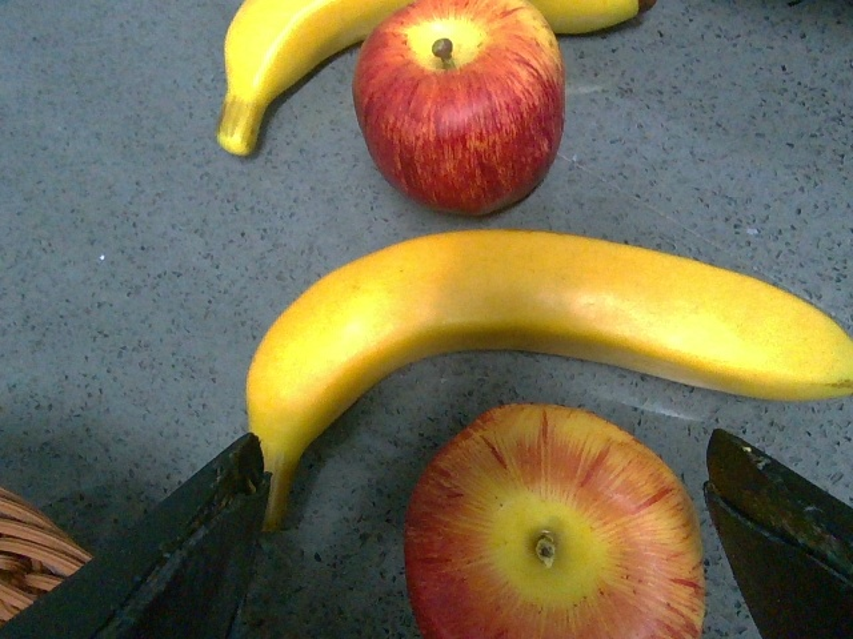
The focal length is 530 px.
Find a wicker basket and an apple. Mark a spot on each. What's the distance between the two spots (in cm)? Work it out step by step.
Wicker basket: at (40, 555), depth ≈ 11.9 cm
Apple: at (552, 529), depth ≈ 10.8 cm
Gap in the image plane ≈ 11.3 cm
Depth gap = 11.9 - 10.8 = 1.1 cm
Straight-line distance = √(gap in the image plane² + depth gap²) = √(11.3² + 1.1²) = 11.4 cm
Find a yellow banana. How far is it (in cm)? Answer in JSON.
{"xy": [276, 39], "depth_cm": 22.9}
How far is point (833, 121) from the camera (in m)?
0.20
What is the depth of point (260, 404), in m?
0.17
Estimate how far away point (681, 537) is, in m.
0.10
